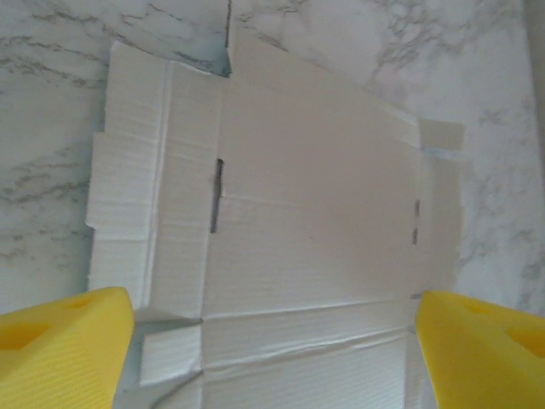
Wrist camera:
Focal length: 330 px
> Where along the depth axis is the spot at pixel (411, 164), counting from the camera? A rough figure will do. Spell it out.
Two hundred ninety-four millimetres.
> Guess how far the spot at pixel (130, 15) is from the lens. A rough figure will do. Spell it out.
One hundred fifty-five millimetres.
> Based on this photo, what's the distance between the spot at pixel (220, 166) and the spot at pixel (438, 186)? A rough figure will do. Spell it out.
Two hundred thirty-six millimetres.
